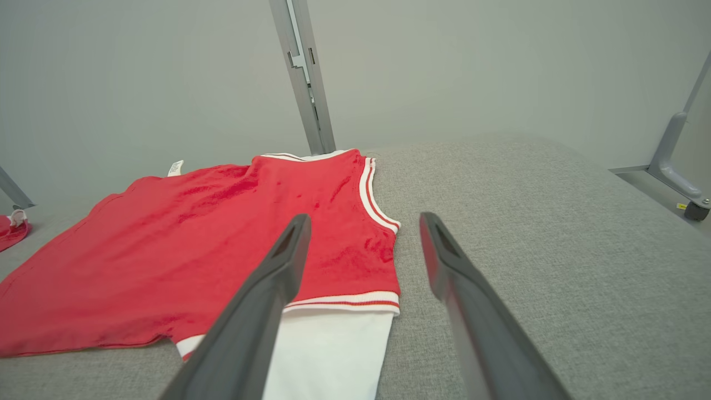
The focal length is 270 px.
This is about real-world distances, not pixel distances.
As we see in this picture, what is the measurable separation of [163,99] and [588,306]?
0.87m

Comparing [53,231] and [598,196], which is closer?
[598,196]

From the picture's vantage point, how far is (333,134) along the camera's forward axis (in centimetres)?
74.3

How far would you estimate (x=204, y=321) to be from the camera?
7.69 inches

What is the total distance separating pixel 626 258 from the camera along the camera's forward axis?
0.684 feet

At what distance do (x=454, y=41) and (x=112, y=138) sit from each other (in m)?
0.91

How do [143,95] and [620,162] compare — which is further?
[620,162]

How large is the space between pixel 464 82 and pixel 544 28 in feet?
0.65

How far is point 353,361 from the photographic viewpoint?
6.73 inches

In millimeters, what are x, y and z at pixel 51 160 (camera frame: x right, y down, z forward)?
(-893, -113, 757)

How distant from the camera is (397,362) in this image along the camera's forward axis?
17.1 cm

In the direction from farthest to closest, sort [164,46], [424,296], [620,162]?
[620,162] > [164,46] > [424,296]

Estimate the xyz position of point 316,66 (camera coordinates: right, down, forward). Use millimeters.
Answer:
(-94, -313, 645)

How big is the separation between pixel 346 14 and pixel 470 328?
2.227ft

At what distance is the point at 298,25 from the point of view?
1.962ft

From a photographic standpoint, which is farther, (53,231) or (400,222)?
(53,231)

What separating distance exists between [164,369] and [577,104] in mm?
937

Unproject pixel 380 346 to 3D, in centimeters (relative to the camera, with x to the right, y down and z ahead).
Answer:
(1.6, 9.5, 17.5)

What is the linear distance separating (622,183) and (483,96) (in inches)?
17.95

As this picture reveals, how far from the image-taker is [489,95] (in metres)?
0.68

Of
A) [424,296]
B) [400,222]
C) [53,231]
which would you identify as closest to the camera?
[424,296]

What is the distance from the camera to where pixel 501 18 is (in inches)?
23.08

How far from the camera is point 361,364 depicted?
0.17 meters
